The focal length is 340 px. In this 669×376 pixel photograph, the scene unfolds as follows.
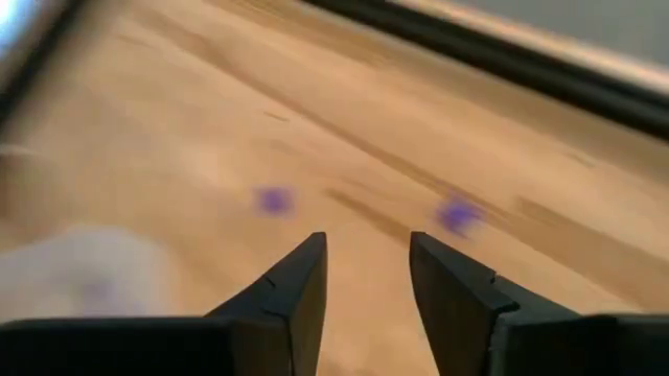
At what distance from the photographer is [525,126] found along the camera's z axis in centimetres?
24.0

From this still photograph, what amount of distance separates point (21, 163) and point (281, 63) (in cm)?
36.0

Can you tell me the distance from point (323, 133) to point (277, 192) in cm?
6.4

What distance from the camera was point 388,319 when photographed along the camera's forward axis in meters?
0.236

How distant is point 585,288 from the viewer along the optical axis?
205mm

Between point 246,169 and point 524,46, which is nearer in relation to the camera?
point 524,46

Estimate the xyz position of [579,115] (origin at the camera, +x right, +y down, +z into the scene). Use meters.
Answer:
(0.163, -0.049, 0.230)

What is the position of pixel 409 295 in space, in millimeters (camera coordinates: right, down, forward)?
(47, 75, 236)

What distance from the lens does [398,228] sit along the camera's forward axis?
0.822 ft

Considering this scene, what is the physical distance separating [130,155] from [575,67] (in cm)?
40.8

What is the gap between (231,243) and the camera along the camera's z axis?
292mm

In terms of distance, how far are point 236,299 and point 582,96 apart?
0.844ft

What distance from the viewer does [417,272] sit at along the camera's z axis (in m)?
0.096

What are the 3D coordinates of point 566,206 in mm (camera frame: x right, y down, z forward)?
(146, 12, 219)

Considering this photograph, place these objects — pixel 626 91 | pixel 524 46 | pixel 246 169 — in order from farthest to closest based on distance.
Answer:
1. pixel 246 169
2. pixel 524 46
3. pixel 626 91

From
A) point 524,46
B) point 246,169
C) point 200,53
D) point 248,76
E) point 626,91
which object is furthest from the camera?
point 200,53

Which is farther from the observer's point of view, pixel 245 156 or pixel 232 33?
pixel 232 33

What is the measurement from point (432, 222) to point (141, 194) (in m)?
0.283

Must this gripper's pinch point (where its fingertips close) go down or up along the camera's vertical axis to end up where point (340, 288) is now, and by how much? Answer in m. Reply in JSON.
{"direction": "down", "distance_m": 0.057}

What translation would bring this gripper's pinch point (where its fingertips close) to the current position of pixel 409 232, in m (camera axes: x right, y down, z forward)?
(0.039, 0.014, 0.138)

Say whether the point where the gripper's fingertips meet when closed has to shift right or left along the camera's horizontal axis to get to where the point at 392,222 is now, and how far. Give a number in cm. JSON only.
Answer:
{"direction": "right", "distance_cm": 2.8}

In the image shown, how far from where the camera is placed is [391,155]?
267mm

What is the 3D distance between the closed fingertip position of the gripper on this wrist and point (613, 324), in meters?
0.075

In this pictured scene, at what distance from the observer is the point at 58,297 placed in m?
0.337

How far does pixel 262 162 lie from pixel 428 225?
15.3 centimetres

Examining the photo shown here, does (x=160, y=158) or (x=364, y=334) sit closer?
(x=364, y=334)

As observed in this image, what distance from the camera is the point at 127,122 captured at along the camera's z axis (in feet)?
1.222
